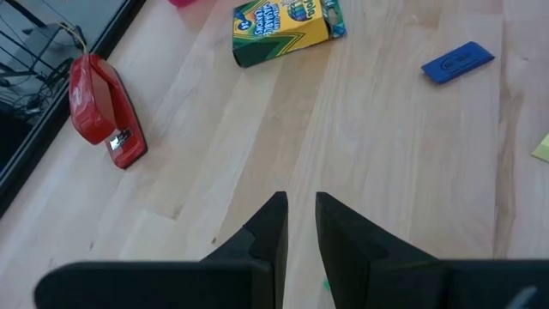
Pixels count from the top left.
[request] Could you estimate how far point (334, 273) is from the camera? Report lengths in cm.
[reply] Around 8.2cm
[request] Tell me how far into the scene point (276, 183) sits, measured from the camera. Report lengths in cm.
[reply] Around 23.1cm
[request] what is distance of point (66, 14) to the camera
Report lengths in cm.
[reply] Around 267.2cm
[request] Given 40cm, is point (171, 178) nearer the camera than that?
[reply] Yes
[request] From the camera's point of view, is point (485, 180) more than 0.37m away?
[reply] No
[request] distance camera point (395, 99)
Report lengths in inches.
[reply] Around 9.0in
